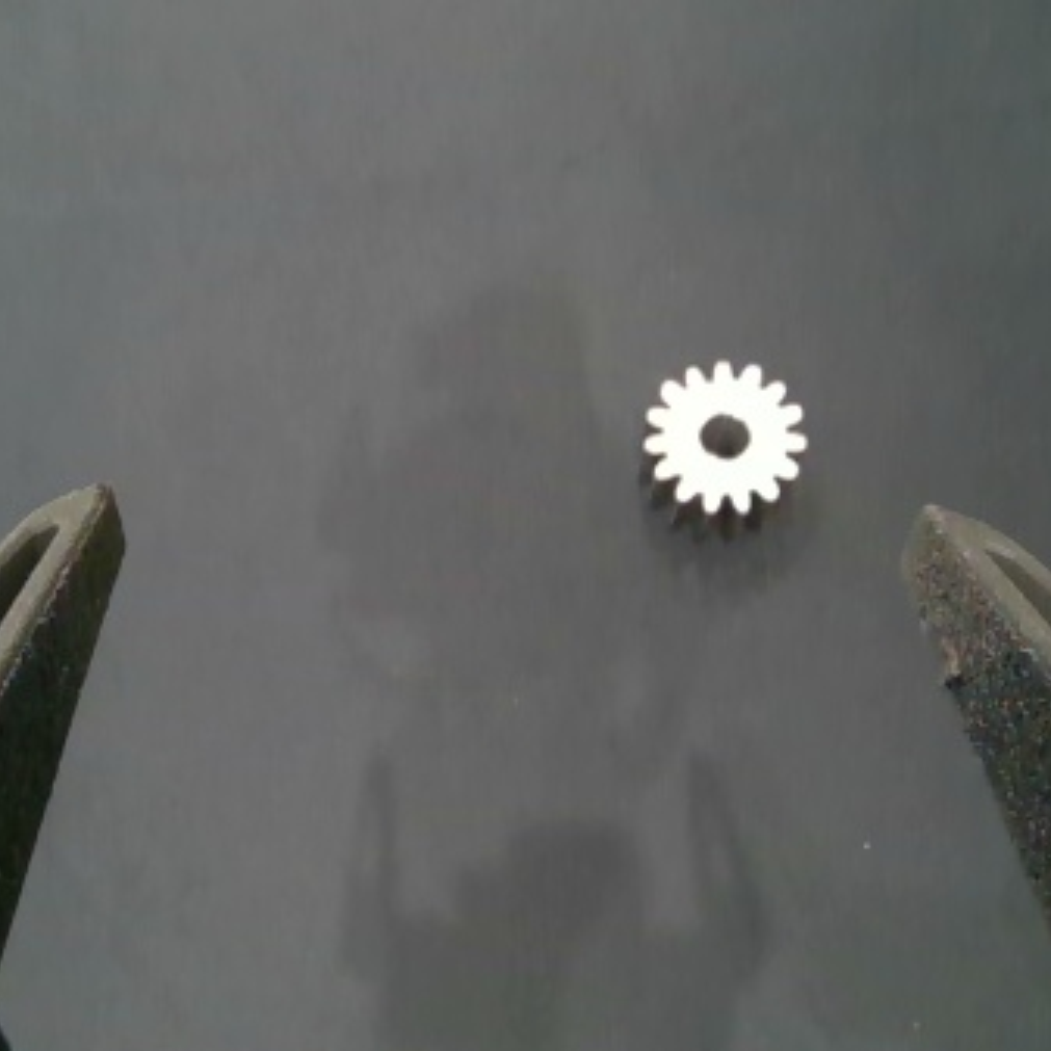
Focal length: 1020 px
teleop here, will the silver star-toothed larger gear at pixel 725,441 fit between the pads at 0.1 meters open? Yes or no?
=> Yes.
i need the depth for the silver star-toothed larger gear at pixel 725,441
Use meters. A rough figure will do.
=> About 0.34 meters.
